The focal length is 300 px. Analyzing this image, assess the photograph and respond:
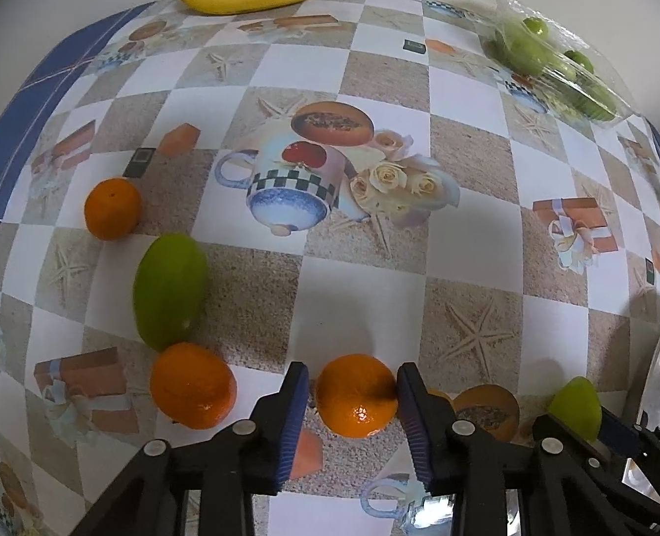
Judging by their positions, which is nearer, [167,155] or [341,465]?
[341,465]

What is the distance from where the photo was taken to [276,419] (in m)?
0.079

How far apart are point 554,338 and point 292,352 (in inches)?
6.37

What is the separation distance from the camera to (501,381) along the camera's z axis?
144 mm

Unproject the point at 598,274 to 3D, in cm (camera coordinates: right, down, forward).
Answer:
(20.5, 0.0, 16.5)

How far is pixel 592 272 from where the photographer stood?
165 mm

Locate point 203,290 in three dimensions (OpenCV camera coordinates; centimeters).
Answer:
(-6.1, 1.0, 13.9)

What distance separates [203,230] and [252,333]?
0.065m

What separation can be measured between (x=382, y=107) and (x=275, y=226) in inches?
4.50

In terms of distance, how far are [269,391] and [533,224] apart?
19.4 centimetres

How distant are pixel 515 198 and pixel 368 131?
10.8 cm

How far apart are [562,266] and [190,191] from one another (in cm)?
24.8

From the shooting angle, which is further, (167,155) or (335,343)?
(167,155)

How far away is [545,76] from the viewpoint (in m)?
0.212

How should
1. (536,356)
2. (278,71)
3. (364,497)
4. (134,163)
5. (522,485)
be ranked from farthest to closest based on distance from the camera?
(278,71) > (134,163) > (536,356) > (364,497) > (522,485)

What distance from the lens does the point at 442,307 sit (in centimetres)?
15.5

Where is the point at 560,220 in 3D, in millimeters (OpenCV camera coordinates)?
(168, -38, 174)

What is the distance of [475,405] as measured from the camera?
140mm

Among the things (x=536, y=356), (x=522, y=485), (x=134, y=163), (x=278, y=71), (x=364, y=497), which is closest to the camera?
(x=522, y=485)

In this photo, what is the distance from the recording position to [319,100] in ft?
0.620

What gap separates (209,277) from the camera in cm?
15.4

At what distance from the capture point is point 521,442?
0.438 ft

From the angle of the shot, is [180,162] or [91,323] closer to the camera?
[91,323]
